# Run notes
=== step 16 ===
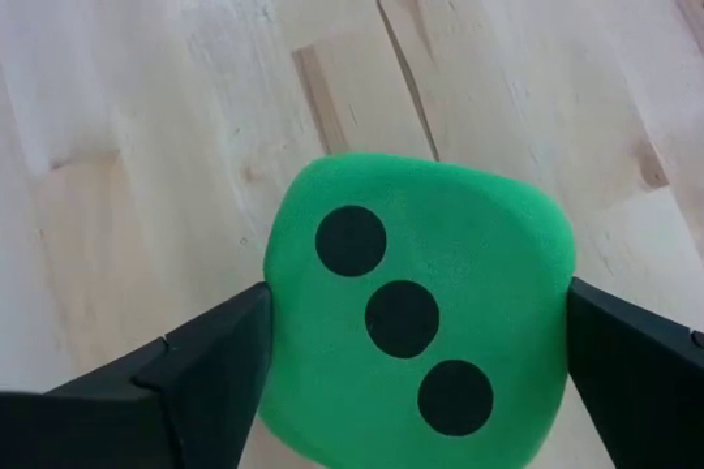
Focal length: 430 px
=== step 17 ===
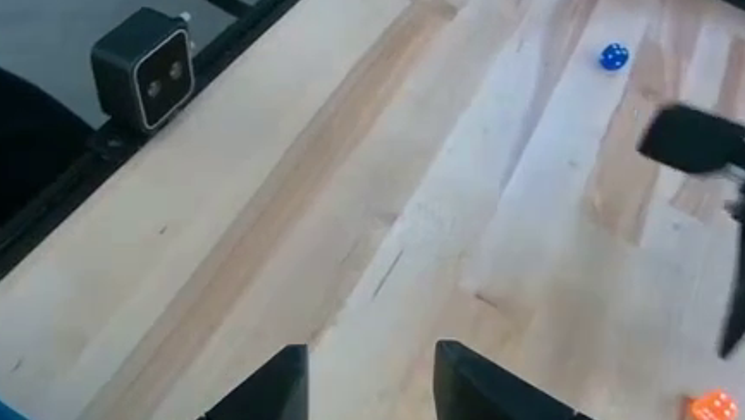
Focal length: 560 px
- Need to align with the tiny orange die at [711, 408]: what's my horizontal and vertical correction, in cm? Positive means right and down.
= [18.9, 10.9]
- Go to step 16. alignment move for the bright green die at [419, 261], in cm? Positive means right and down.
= [-0.2, -1.5]
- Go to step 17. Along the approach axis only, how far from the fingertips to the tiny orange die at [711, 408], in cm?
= 15.2
